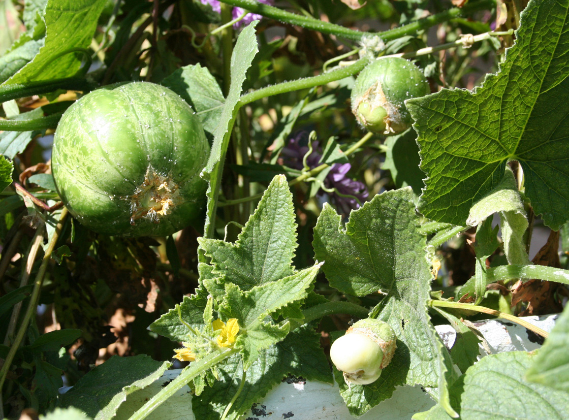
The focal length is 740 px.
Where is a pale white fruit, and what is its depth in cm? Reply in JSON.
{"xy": [357, 358], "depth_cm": 28.8}
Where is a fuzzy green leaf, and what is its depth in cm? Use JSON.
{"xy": [397, 277], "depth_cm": 31.6}
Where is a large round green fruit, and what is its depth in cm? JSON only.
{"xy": [131, 161], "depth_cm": 33.6}
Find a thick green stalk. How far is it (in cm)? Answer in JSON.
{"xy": [304, 83], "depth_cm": 37.8}
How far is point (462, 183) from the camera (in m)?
0.325
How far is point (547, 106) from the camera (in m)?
0.317
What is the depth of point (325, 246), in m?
0.317
